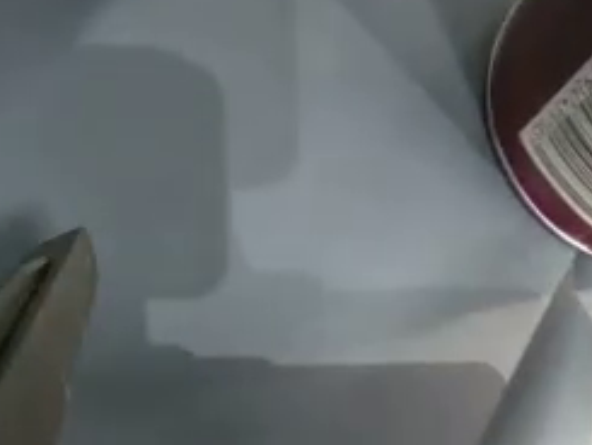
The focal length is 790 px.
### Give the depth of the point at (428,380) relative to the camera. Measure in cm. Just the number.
14.4

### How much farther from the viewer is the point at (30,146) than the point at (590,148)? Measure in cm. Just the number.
3.1

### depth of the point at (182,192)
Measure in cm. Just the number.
15.4

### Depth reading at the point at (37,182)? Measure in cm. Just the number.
15.4

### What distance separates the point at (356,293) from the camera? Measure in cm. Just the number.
14.9

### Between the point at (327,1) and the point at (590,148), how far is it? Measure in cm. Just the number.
6.4

